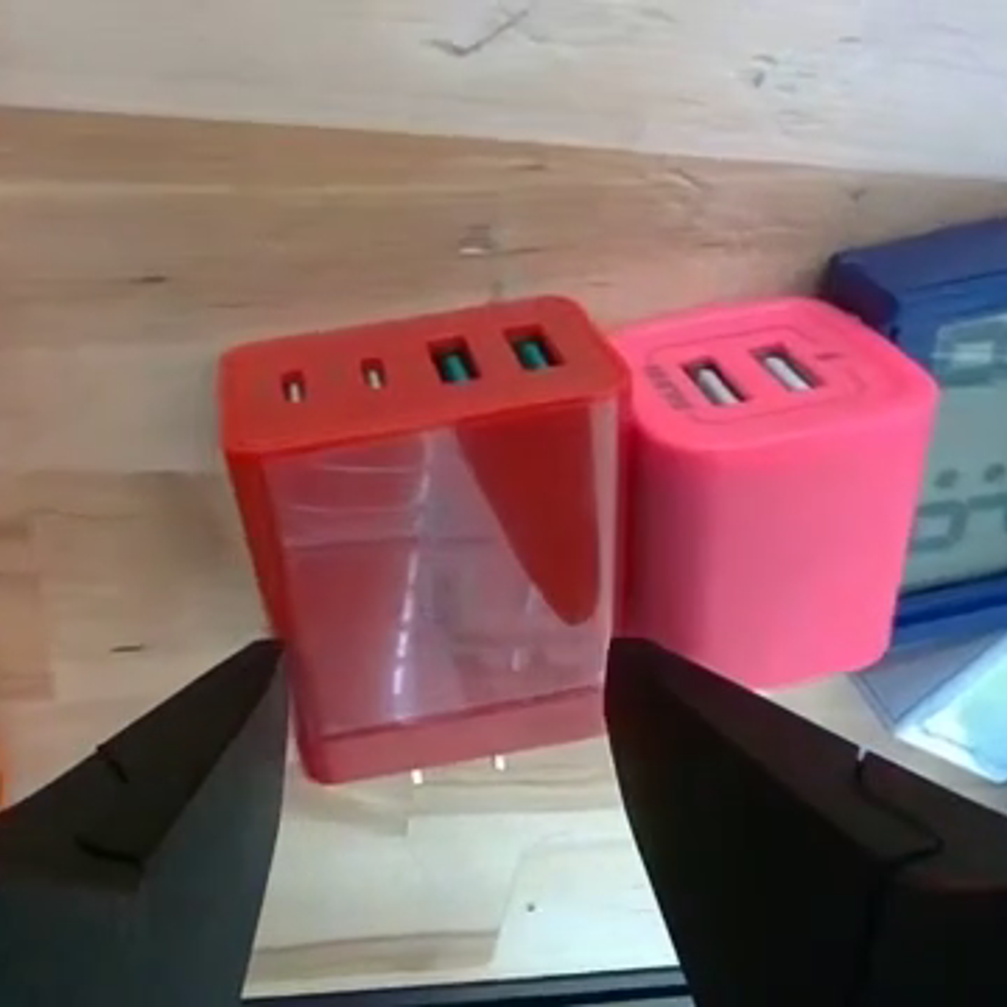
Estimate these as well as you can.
**Question:** To end up at the red charger block at <420, 518>, should the pink charger at <770, 490> be nudged left or right?
**Answer:** left

**Question:** Is the red charger block at <420, 518> less than 0.9 in wide from edge to edge?
**Answer:** no

